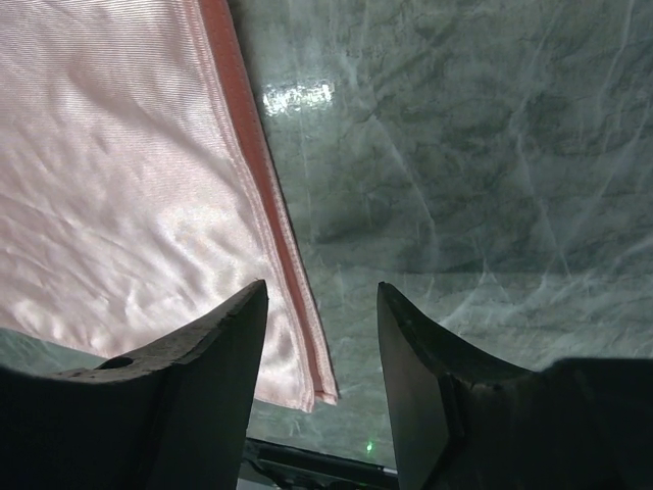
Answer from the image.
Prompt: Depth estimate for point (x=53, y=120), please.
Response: 0.155 m

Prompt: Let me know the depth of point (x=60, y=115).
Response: 0.152 m

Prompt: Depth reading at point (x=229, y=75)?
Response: 0.119 m

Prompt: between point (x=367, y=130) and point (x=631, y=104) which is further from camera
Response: Point (x=367, y=130)

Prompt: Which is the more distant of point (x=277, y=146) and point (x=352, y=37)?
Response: Point (x=277, y=146)

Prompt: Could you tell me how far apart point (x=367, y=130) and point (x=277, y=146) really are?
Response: 0.032 m

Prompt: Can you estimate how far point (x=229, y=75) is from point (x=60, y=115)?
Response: 0.080 m

